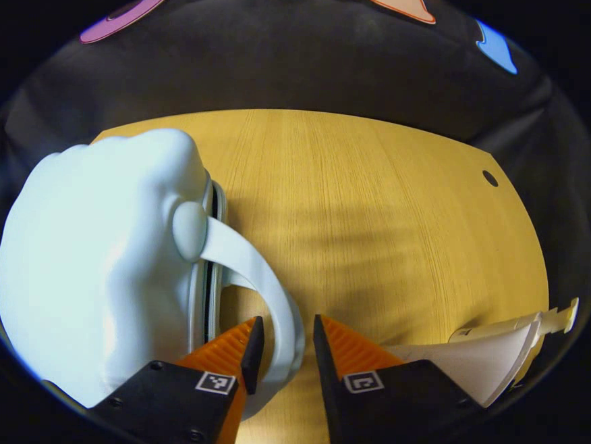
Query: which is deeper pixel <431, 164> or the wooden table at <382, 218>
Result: pixel <431, 164>
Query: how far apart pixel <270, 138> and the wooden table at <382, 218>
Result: 9.3 inches
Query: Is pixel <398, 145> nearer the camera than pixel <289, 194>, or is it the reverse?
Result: pixel <289, 194>
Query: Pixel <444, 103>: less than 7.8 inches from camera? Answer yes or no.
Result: no
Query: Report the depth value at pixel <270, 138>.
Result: 13.6 inches
